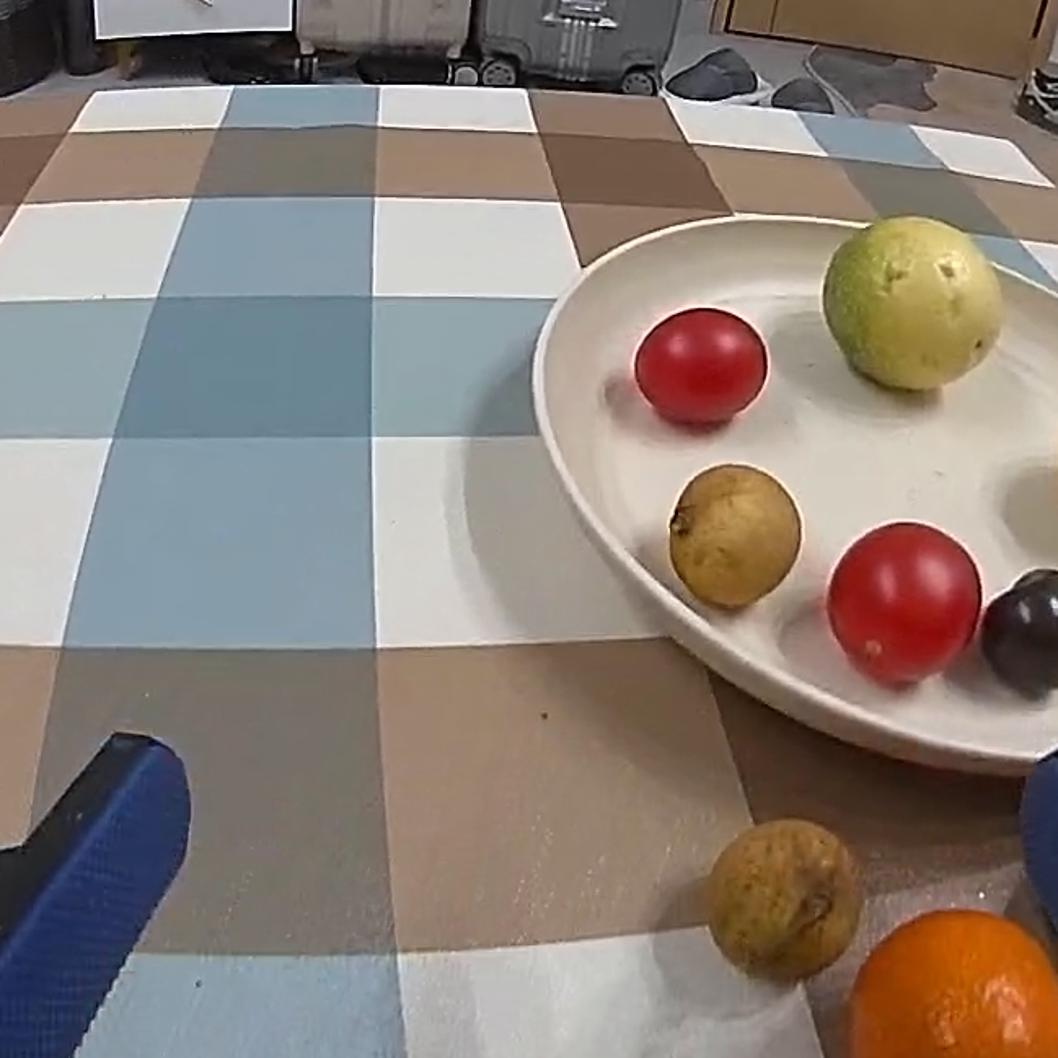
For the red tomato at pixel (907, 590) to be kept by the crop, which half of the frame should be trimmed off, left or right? left
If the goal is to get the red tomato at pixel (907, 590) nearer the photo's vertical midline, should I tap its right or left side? right
